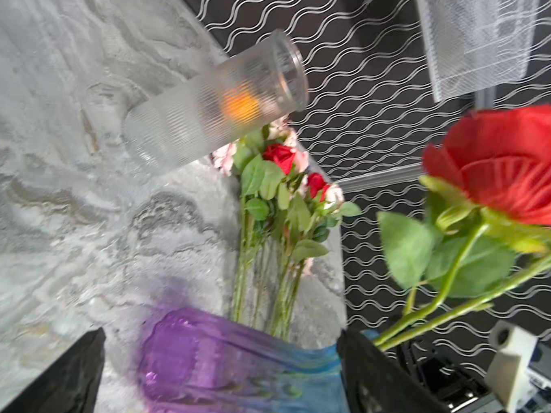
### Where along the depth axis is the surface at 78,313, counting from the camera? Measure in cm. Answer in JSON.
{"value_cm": 22.9}

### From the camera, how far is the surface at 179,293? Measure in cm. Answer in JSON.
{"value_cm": 33.7}

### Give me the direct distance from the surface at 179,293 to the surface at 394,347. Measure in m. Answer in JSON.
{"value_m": 0.265}

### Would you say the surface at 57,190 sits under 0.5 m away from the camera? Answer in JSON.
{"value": true}

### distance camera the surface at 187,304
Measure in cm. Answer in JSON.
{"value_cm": 34.6}

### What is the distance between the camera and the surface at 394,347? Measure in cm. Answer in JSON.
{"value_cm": 36.9}

